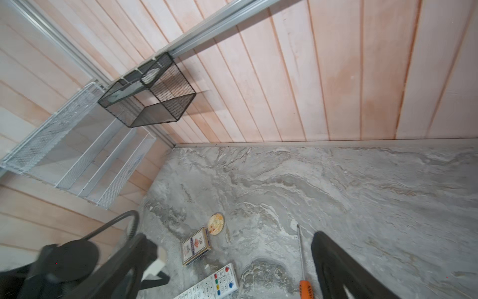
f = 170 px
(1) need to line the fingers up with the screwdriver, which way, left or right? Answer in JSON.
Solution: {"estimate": "right"}
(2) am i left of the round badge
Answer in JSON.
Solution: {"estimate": false}
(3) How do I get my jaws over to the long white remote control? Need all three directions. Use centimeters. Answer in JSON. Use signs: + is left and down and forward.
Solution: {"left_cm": 2.0, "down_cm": 35.8, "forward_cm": 15.1}
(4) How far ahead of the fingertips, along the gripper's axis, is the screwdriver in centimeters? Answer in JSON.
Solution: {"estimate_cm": 10.7}
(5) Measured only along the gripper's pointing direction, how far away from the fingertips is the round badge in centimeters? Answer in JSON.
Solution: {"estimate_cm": 29.4}
